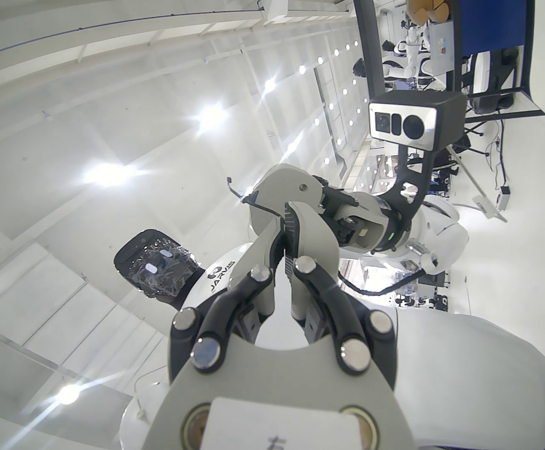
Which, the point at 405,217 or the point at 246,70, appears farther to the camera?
the point at 246,70

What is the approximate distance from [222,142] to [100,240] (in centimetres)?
248.4

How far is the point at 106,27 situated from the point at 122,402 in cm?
536.3

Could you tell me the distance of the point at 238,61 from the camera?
3696 mm

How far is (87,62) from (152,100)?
2.742 feet

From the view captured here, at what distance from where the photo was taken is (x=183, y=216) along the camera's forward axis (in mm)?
3434

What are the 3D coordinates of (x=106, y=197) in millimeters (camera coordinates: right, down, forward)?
(-2498, -248, 2679)

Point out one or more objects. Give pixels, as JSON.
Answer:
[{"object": "zip tie", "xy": [259, 208]}]

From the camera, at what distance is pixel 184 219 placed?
3.441 meters

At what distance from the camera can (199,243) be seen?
367.4 cm

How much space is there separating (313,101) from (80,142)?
4.992 m

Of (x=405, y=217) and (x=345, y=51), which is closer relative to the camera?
(x=405, y=217)

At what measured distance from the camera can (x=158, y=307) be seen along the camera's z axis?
334.6 cm

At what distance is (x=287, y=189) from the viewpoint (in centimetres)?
14.2

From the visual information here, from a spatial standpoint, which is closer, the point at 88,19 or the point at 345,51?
the point at 88,19

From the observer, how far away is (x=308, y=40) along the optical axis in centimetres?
496.6

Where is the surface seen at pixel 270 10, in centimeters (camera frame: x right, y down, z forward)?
(-26.2, -372.2, 350.6)

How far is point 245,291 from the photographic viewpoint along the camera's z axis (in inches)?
3.04
